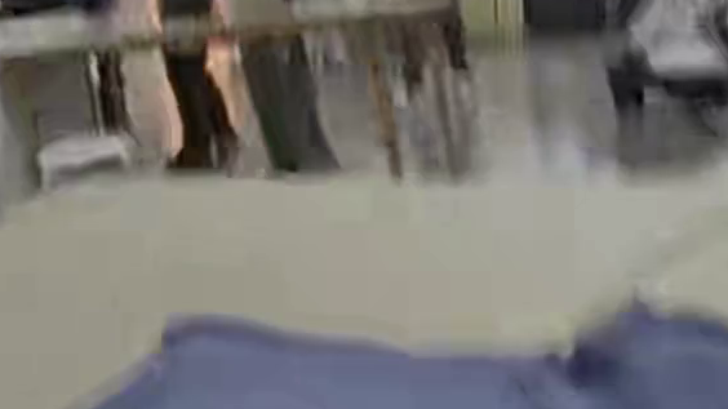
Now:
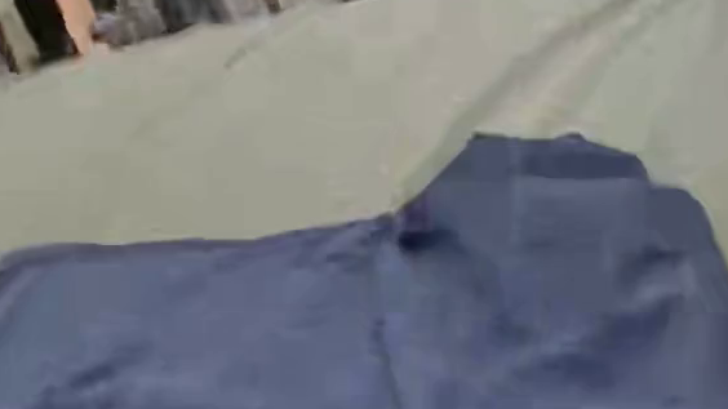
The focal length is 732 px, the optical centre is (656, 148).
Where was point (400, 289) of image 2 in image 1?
[564, 406]
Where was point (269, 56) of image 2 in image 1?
[411, 202]
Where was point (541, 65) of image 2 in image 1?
[670, 257]
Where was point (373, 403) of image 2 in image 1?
out of view
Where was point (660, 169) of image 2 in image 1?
out of view
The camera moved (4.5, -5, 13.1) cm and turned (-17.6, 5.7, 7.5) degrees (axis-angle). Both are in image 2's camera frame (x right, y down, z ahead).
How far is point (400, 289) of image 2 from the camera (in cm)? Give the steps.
Match in image 1: (564, 406)
Lens distortion: too large to triangulate
Depth ~ 42.9 cm
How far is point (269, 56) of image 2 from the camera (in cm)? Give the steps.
Match in image 1: (411, 202)
Lens distortion: too large to triangulate
Depth ~ 86.1 cm
